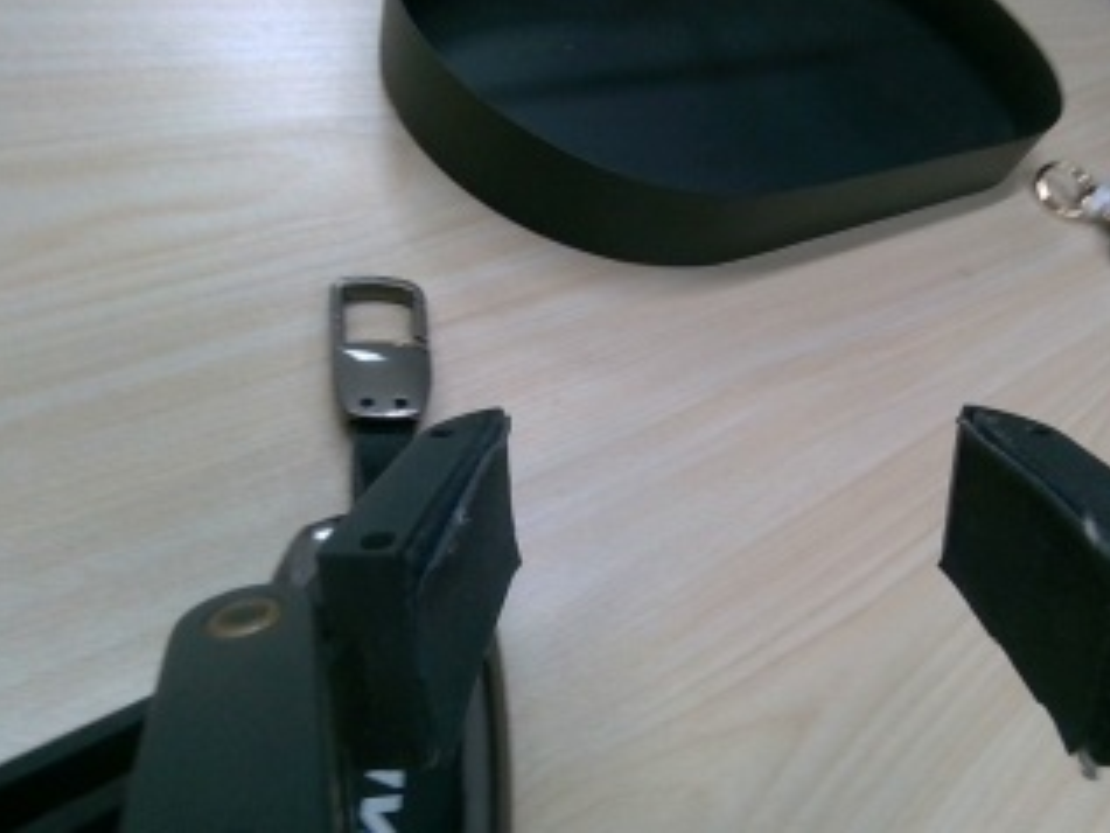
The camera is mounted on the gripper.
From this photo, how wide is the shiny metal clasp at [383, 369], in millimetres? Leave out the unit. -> 20
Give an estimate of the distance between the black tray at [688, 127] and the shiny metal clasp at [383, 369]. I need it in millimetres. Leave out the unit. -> 151
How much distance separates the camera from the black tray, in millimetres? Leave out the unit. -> 264
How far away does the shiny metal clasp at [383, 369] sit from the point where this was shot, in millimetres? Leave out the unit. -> 166
